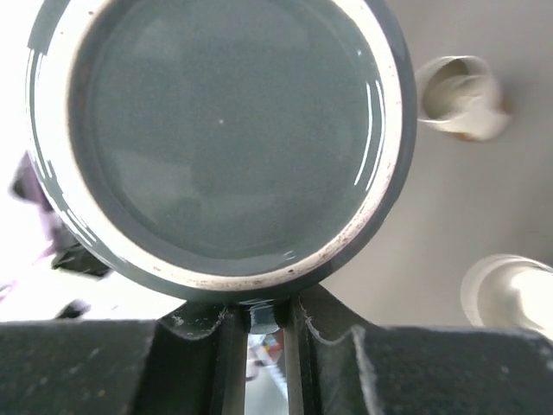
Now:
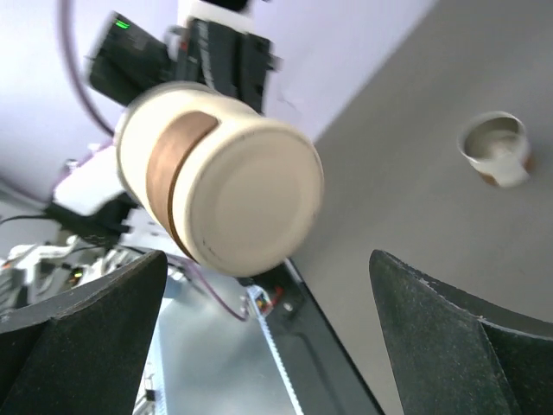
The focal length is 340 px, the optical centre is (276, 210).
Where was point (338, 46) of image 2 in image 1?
hidden
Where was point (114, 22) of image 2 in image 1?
moved
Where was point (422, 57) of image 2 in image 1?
hidden
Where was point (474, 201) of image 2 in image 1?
[456, 167]
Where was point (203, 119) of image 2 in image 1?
out of view
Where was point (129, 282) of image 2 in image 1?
on the gripper
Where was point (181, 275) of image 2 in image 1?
hidden
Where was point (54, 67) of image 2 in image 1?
out of view
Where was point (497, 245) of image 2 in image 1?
[500, 210]
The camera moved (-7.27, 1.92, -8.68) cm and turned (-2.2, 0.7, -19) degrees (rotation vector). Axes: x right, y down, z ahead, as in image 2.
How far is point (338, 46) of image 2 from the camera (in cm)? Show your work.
In image 1: hidden, so can't triangulate
Depth ~ 83.5 cm
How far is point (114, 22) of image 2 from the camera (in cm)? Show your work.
In image 1: it moved, so can't triangulate
Depth ~ 26.9 cm
